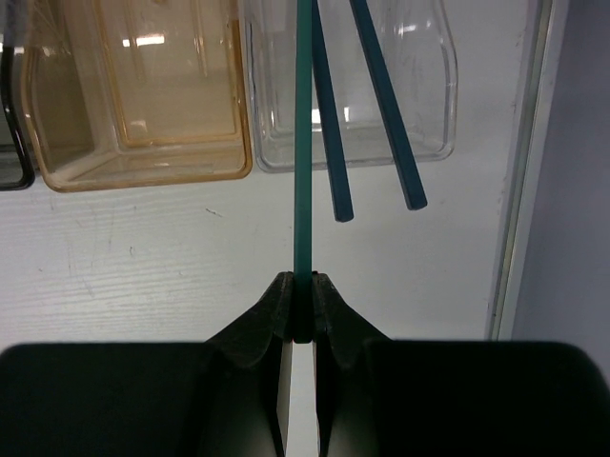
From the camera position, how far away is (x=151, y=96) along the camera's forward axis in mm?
194

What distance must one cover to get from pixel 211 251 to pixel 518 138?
0.642 ft

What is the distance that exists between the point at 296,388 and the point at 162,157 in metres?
0.184

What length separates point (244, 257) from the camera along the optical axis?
0.231 meters

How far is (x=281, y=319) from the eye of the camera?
0.323 feet

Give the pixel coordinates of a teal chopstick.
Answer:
[303, 171]

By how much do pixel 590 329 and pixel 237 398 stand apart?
27.1 cm

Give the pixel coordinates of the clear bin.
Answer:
(429,143)

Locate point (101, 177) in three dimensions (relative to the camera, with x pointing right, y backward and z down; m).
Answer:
(-0.078, -0.145, -0.019)

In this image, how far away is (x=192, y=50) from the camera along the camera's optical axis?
0.618 feet

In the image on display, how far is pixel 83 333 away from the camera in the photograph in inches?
9.44

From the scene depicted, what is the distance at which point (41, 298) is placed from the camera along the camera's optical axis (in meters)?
0.229

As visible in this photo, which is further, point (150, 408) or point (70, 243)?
point (70, 243)

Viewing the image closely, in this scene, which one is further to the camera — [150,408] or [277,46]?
[277,46]

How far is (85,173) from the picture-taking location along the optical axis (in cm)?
15.9

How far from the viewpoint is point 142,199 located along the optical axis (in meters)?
0.213

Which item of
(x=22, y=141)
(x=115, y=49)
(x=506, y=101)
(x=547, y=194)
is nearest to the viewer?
(x=22, y=141)

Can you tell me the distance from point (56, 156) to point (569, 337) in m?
0.317

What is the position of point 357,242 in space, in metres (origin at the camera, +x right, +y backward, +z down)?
(0.035, -0.233, 0.010)
